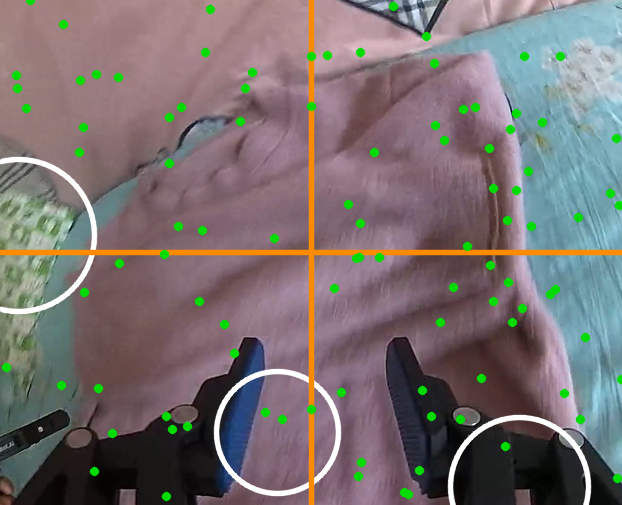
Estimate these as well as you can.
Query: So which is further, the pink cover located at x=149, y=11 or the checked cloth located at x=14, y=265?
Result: checked cloth
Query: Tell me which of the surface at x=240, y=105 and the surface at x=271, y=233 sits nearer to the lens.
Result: surface at x=271, y=233
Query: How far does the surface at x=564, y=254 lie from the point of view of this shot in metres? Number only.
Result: 0.160
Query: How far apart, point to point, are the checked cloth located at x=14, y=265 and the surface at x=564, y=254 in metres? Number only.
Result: 0.713
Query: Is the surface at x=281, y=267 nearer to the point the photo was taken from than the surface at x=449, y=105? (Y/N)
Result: N
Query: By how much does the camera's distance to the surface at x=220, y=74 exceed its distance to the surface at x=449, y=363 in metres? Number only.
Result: 0.129
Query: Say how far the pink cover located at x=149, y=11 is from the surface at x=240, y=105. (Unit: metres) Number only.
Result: 0.130
